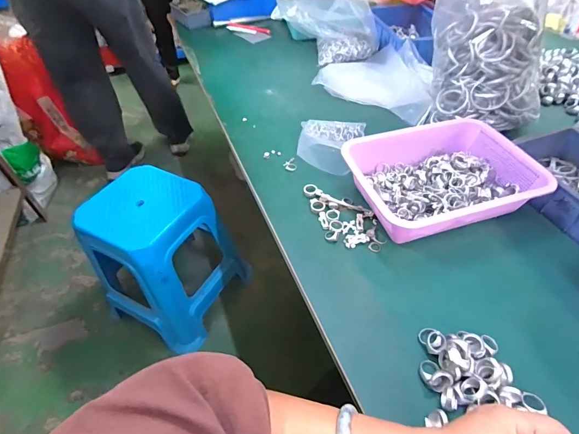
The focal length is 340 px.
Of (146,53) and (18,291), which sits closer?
(18,291)

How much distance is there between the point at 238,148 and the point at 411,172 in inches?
13.86

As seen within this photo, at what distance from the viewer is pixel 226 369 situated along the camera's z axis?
0.281 metres

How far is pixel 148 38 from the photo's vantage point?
4.841ft

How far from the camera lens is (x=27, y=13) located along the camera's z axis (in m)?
1.292

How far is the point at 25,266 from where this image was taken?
145.6cm

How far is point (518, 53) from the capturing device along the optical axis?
0.606 m

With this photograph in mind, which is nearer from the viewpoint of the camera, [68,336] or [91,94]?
[68,336]

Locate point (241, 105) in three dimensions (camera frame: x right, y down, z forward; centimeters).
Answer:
(-11.7, -27.6, 83.8)

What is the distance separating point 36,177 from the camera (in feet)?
5.029

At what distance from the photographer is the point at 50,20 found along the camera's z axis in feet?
4.215

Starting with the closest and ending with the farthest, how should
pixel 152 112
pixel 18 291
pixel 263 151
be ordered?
pixel 263 151 < pixel 18 291 < pixel 152 112

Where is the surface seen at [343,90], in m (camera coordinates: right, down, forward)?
(0.143, -0.327, 0.858)

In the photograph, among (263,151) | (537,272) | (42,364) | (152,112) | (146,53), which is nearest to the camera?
(537,272)

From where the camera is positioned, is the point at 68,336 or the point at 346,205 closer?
the point at 346,205

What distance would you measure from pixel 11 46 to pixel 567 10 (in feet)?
8.206

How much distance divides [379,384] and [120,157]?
1668 mm

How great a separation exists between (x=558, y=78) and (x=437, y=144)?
0.461 m

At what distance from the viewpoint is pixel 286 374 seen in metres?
1.181

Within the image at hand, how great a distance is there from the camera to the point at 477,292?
1.588 ft

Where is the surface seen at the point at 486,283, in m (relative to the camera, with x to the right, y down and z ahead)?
(0.298, 0.099, 0.489)

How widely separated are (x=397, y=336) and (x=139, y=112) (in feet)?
6.799

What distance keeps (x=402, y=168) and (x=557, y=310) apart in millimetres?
328
